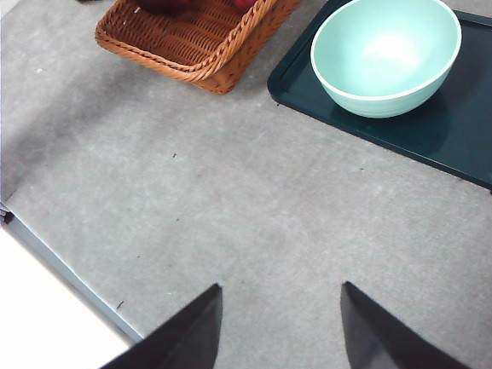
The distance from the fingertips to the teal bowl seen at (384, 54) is 31.8 cm.
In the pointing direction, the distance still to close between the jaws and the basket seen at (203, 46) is 38.7 cm.
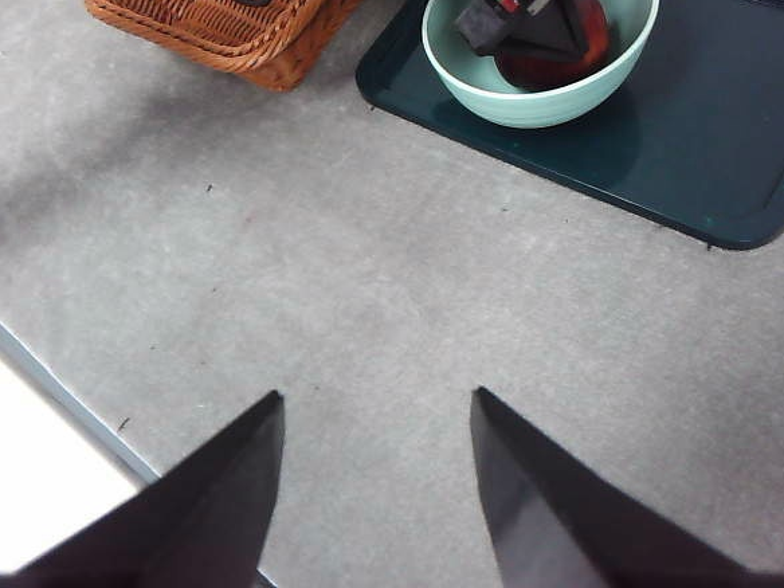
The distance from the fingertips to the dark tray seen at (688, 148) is 27.3 cm.
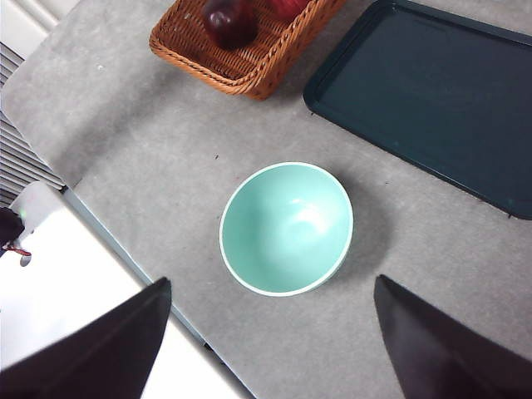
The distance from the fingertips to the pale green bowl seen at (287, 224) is 24.4 cm.
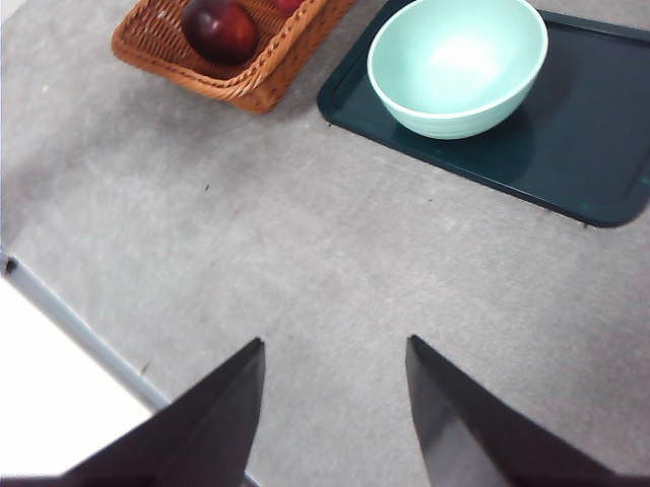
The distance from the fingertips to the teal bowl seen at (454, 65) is 31.7 cm.
